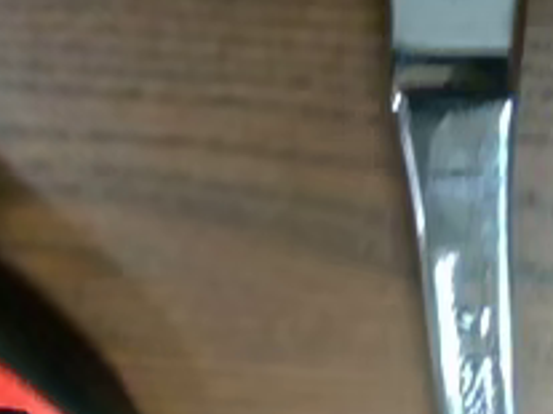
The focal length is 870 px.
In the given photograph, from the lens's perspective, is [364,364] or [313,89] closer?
[313,89]

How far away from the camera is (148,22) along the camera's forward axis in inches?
3.91

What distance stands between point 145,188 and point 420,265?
3.6cm

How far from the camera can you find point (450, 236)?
0.10m

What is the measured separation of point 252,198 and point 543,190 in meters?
0.04

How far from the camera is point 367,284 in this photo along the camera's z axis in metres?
0.12

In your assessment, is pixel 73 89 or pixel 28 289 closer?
pixel 73 89

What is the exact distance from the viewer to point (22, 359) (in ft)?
0.41

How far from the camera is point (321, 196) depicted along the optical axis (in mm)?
108

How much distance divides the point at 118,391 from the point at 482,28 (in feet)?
0.27

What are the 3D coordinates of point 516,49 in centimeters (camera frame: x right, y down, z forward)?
(2.5, -1.6, 8.7)

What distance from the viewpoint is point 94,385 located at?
0.438 feet

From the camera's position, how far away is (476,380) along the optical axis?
0.379ft

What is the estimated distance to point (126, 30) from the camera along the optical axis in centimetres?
10.1

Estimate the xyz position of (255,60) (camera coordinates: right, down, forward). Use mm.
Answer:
(-2, -16, 99)

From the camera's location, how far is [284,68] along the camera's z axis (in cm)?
9.8

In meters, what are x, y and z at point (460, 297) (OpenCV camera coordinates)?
(0.023, 0.011, 0.106)
